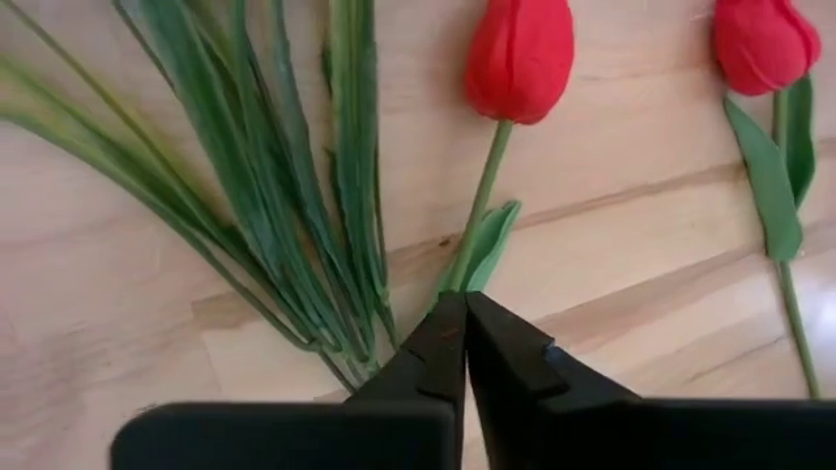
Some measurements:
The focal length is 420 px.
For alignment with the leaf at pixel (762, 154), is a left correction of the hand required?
No.
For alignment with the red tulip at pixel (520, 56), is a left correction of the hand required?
No.
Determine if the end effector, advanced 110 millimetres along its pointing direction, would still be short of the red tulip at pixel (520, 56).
No.
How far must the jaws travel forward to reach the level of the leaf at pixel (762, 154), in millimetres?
114
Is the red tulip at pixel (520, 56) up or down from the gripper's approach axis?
up
